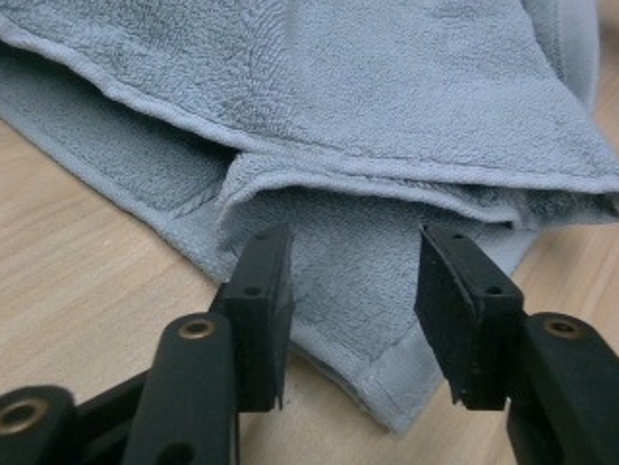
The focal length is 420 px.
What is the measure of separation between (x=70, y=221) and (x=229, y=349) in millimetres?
104

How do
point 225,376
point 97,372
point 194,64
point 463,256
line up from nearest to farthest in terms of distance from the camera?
point 225,376 < point 463,256 < point 97,372 < point 194,64

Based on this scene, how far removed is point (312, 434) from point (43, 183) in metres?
0.122

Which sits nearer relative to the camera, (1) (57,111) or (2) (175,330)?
(2) (175,330)

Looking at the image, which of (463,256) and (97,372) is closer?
(463,256)

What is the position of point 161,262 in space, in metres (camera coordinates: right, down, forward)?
(-0.049, 0.010, 0.139)

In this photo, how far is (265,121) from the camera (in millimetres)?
149

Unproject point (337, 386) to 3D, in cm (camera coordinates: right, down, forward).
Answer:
(0.8, 4.4, 12.1)

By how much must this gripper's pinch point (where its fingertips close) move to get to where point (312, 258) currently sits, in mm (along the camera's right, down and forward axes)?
(-10, 1, 23)

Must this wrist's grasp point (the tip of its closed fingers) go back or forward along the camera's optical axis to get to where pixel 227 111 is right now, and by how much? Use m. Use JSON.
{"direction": "forward", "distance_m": 0.037}

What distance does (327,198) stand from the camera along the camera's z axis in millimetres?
158

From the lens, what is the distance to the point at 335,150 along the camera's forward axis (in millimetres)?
143

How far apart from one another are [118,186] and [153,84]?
39 millimetres

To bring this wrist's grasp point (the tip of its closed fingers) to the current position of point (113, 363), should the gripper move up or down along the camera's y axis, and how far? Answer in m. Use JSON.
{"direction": "down", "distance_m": 0.029}

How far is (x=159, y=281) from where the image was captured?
13.5 cm

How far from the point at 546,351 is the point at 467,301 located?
1.5 centimetres

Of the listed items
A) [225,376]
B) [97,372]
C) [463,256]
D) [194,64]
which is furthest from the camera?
[194,64]

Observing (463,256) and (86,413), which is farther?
(463,256)

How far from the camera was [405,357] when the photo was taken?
0.382 feet

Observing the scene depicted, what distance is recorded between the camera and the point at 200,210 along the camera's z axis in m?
0.148

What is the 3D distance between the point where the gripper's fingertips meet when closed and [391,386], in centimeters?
4.1

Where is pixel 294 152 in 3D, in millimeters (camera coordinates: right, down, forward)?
(-5, -26, 137)

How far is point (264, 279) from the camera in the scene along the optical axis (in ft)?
0.251

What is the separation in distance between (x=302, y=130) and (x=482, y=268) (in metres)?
0.087

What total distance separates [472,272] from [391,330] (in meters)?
0.048

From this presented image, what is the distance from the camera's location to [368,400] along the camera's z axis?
0.398 feet

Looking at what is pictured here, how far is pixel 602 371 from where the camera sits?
57 mm
